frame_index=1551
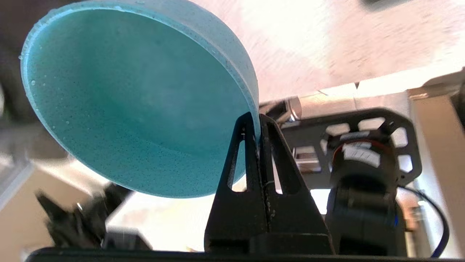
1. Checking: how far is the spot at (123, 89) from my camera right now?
0.152 m
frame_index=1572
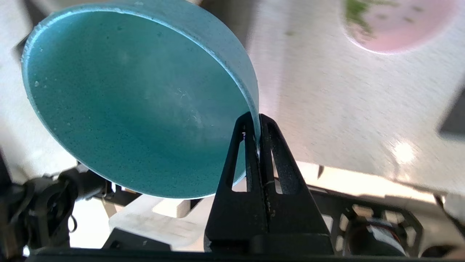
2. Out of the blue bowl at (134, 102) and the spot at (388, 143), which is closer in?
The blue bowl at (134, 102)
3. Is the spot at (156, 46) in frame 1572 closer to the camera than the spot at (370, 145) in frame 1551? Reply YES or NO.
YES
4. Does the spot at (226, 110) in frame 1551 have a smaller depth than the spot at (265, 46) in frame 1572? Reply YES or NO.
YES
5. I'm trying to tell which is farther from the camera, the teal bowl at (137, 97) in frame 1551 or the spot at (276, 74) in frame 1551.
The spot at (276, 74) in frame 1551
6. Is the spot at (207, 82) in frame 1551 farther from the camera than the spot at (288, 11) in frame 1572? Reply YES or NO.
NO
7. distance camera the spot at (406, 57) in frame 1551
0.300 m
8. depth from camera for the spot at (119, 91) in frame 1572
0.146 m
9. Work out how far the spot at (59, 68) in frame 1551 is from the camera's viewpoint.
0.119 m
